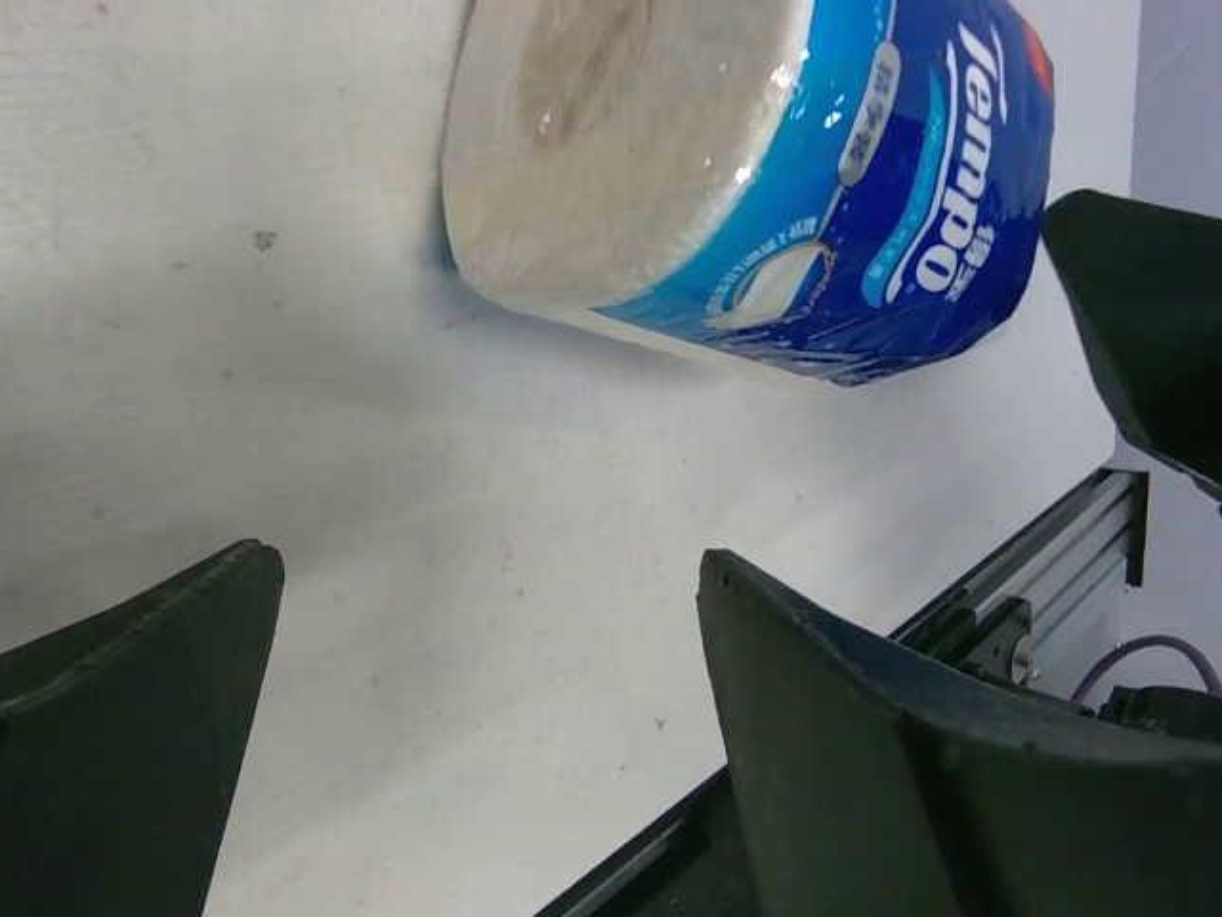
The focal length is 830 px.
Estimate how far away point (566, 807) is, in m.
0.274
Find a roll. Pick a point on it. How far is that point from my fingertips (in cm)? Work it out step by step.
Where the fingertips would meet: pixel (484, 563), depth ≈ 14.9 cm
Roll: pixel (745, 170), depth ≈ 13.8 cm
Forward = object depth − fingertip depth = 13.8 − 14.9 = -1.1 cm
Right of the fingertips ≈ 4.4 cm
Down from the fingertips ≈ -6.7 cm
Straight-line distance = √(forward² + right² + down²) = √((-1.1)² + 4.4² + (-6.7)²) = 8.1 cm
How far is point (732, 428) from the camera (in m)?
0.300
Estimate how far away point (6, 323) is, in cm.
15.7
